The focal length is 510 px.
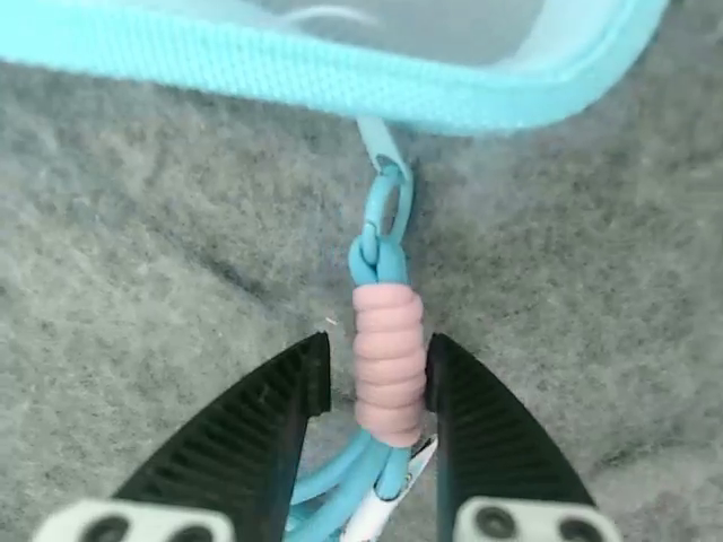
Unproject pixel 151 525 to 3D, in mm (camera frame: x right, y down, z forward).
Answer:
(-31, 35, 71)

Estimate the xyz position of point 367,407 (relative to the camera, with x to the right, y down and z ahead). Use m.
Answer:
(-0.001, 0.032, 0.120)

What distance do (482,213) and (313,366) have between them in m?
0.054

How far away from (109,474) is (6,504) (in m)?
0.046

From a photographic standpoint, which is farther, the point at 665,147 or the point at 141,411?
the point at 141,411

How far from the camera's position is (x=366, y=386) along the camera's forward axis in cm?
11.9

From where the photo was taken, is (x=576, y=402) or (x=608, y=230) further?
(x=576, y=402)

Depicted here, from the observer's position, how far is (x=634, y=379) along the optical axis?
138 millimetres

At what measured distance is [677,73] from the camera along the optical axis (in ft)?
0.349

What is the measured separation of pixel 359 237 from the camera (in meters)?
0.124

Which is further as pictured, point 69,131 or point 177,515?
point 69,131

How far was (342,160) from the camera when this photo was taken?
0.384 ft

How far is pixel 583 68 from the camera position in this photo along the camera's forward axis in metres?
0.092

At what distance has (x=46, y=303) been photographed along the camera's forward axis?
13.8cm

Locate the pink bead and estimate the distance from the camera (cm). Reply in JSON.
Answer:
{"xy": [386, 366], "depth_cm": 11.6}

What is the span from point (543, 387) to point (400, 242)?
0.059m

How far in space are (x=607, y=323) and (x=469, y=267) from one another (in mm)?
39

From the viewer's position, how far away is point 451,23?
0.342 ft
